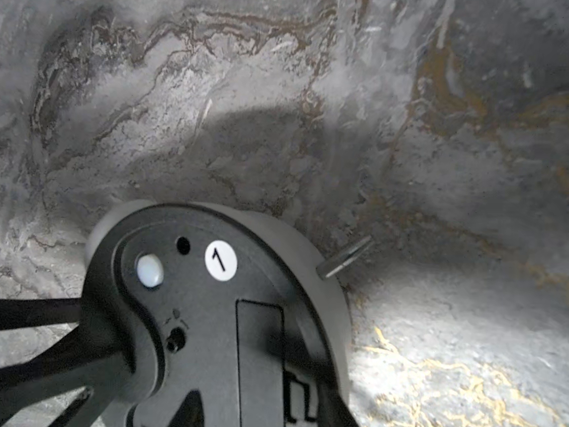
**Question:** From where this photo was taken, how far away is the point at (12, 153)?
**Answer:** The depth is 242 millimeters.

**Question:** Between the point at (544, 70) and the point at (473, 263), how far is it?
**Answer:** Best guess: 64 millimeters.

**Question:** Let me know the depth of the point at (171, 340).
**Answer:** It's 125 millimeters away.

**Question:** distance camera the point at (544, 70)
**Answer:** About 116 millimeters.

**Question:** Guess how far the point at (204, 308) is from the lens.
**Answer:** It's roughly 120 millimeters from the lens.

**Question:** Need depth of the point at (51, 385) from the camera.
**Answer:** About 111 millimeters.

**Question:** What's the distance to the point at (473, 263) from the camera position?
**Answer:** Somewhere near 129 millimeters.

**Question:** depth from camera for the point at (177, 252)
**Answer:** I'd estimate 123 millimeters.

